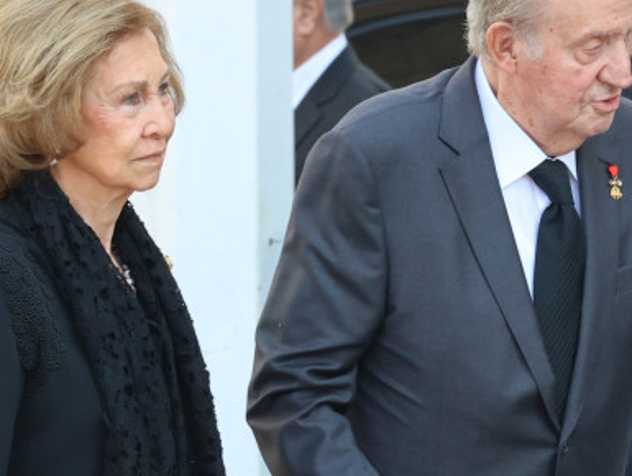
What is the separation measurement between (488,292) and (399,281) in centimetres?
15

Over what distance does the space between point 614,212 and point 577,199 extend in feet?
0.25

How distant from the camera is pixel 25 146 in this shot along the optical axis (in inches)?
254

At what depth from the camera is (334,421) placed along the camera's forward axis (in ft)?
22.0

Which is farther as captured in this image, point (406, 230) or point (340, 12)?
point (340, 12)

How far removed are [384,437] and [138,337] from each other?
1.89 feet

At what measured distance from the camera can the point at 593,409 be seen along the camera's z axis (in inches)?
273

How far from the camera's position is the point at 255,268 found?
8.60 metres

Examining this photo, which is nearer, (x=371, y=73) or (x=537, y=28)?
(x=537, y=28)

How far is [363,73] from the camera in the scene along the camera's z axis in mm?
10326

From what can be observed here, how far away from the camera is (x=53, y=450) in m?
6.13

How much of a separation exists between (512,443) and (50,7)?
1.12m

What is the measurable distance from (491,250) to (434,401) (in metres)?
0.28

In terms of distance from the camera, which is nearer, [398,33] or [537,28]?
[537,28]

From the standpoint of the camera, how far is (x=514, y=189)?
23.1 feet

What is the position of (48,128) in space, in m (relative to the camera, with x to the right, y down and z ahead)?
(-0.43, -0.17, 6.38)

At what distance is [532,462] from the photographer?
269 inches

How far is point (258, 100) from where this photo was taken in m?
8.55

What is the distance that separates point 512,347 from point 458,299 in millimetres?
123

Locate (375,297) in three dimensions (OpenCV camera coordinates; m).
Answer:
(0.10, 0.10, 6.79)

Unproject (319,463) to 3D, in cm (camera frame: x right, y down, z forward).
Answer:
(1, 37, 666)
